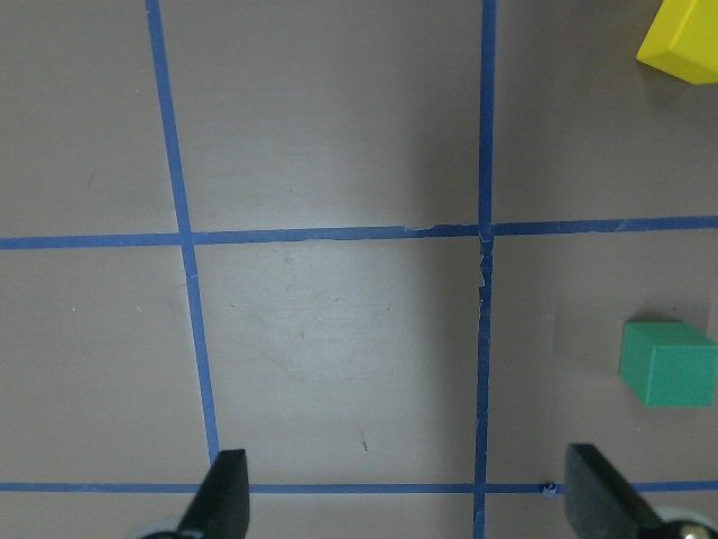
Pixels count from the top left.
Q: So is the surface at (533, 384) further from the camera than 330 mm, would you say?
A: yes
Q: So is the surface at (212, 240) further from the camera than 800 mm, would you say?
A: no
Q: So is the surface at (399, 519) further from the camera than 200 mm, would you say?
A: yes
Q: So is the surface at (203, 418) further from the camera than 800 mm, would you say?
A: no
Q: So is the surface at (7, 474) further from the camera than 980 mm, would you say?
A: no
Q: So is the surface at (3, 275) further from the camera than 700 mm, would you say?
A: no
